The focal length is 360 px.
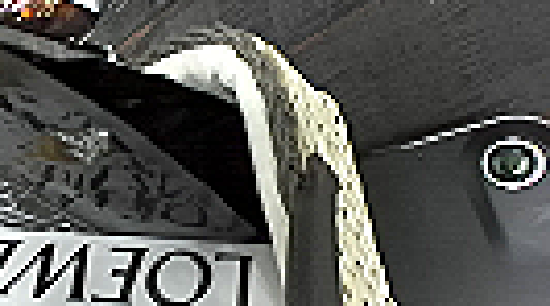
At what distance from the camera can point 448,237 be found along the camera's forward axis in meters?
0.43

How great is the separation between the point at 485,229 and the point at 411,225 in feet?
0.25

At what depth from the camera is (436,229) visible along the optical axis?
17.31 inches

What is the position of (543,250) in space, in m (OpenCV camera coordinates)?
(0.277, 0.101, 0.389)

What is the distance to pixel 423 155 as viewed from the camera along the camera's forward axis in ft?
1.51

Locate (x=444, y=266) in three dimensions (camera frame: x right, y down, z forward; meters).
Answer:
(0.195, 0.132, 0.428)

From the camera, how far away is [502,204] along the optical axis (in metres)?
0.41

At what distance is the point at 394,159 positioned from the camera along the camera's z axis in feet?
1.57

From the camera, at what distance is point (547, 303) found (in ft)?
1.25

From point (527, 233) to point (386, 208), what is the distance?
0.14 metres

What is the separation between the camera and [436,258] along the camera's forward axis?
43.3cm

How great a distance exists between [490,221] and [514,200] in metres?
0.03

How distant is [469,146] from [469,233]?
0.10m

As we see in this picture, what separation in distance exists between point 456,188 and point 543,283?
12.4 cm

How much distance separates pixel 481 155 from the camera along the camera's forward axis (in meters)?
0.43

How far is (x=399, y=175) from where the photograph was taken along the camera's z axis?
0.47 meters

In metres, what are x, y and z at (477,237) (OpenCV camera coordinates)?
(0.226, 0.096, 0.418)
